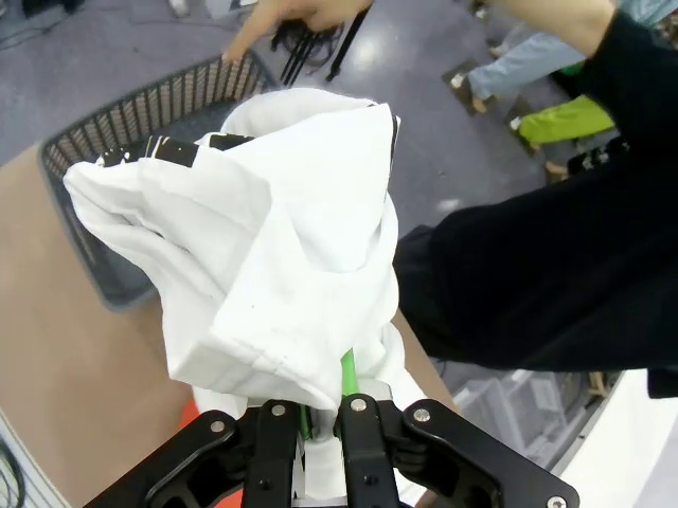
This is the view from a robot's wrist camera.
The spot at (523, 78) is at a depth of 159.4 centimeters.
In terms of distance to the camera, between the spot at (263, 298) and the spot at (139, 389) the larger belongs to the spot at (139, 389).
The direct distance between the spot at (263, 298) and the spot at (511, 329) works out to 54.8 centimeters.
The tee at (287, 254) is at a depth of 9.8 centimeters.
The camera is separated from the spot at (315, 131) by 11.4 centimeters.
